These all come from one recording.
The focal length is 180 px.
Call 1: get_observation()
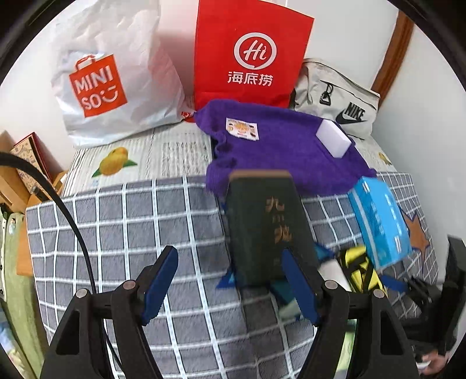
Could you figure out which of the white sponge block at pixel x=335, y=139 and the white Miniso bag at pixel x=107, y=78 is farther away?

the white sponge block

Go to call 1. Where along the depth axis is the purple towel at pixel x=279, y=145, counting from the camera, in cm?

about 32.4 centimetres

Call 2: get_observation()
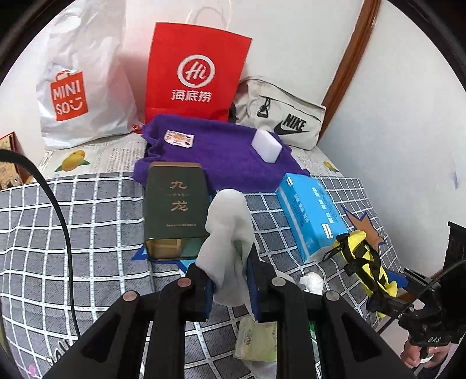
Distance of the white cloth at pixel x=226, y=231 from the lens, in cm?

about 9.5 centimetres

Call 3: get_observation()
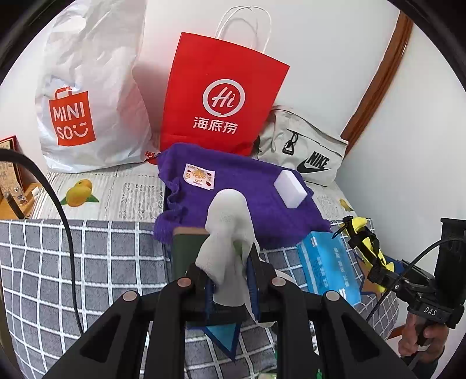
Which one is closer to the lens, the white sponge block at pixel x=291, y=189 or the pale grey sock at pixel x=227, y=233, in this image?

the pale grey sock

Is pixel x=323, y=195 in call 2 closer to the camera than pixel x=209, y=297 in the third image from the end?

no

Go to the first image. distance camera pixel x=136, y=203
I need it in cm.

about 21.0 centimetres

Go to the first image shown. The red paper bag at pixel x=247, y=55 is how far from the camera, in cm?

about 25.5 centimetres

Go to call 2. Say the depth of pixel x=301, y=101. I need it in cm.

about 47.7 centimetres

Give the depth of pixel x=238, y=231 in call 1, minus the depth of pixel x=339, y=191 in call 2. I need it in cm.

-26.9 centimetres

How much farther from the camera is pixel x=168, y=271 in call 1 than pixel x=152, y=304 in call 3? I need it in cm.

2.5 centimetres

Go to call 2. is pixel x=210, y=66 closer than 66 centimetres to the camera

yes

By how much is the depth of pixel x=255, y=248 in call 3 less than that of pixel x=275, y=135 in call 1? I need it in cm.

23.5 centimetres

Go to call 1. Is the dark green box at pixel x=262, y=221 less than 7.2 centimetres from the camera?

no

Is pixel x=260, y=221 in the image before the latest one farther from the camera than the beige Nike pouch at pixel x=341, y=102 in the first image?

no

